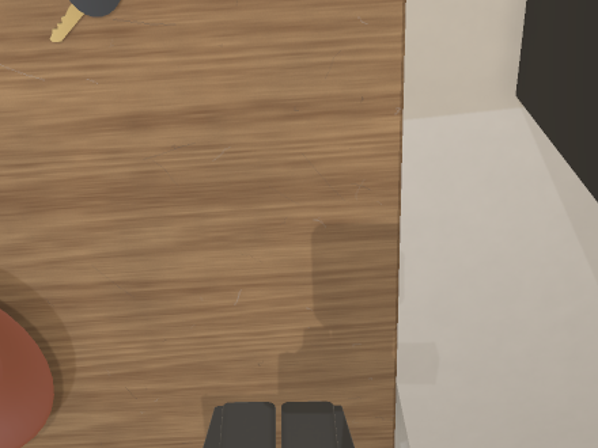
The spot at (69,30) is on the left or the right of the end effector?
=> Left, no doubt.
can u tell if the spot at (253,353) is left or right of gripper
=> The spot at (253,353)? left.
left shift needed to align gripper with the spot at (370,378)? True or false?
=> false
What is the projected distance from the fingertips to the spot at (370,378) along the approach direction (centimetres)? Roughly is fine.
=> 24 cm from the fingertips.
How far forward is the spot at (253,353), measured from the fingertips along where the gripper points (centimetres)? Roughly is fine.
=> The spot at (253,353): 24 cm.
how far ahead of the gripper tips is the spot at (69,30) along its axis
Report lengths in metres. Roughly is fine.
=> The spot at (69,30) is 0.24 m ahead.
